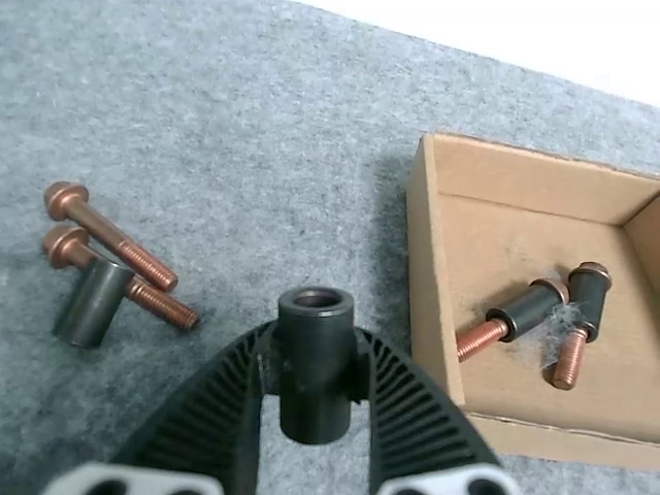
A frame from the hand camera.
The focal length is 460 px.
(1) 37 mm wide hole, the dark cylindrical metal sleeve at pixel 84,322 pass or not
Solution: Yes
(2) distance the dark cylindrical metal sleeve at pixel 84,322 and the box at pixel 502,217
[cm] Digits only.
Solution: 22
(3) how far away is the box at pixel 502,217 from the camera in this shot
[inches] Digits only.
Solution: 11
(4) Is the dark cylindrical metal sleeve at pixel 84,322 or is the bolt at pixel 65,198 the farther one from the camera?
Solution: bolt
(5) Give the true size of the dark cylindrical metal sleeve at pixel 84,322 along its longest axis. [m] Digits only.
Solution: 0.03
